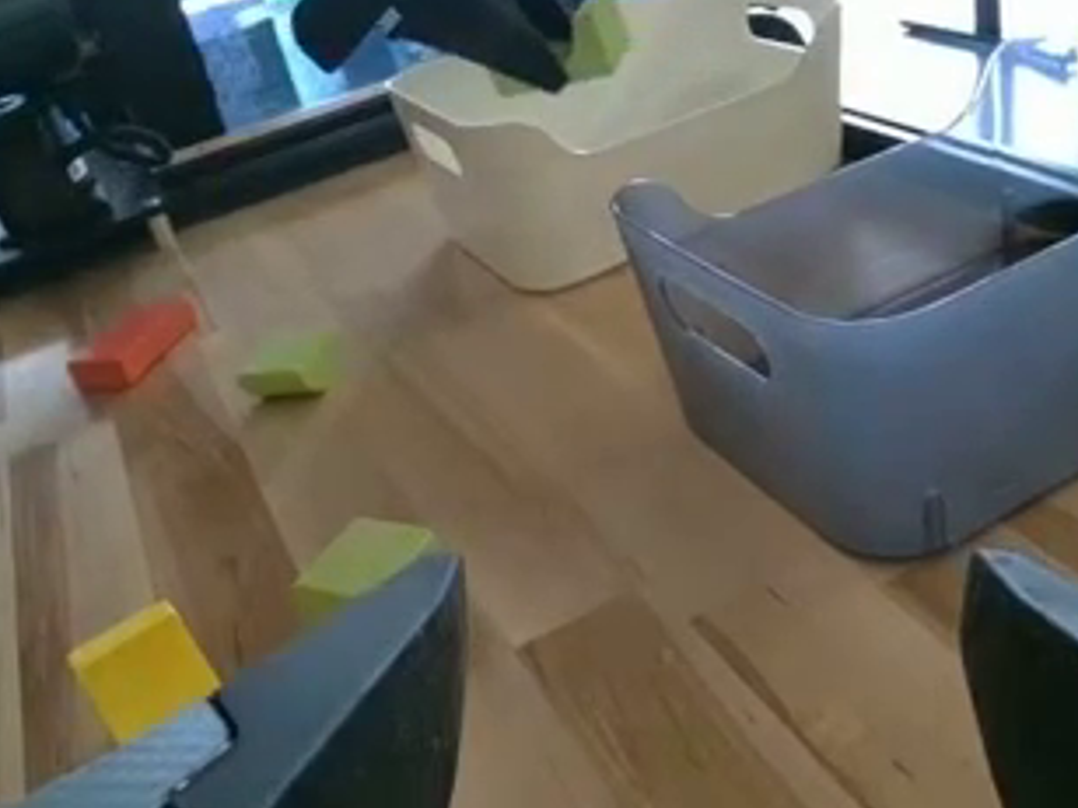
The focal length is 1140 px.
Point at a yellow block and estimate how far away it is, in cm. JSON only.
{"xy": [145, 666], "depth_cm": 30.6}
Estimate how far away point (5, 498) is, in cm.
45.1
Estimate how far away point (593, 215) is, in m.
0.497
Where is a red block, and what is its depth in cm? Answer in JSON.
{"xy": [152, 330], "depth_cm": 53.3}
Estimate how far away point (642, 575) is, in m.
0.336
